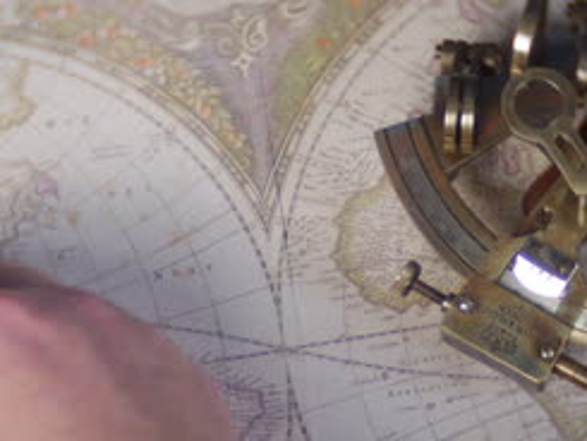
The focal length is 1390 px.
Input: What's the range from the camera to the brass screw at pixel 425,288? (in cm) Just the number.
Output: 41.9
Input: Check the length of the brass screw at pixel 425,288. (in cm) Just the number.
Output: 2.3
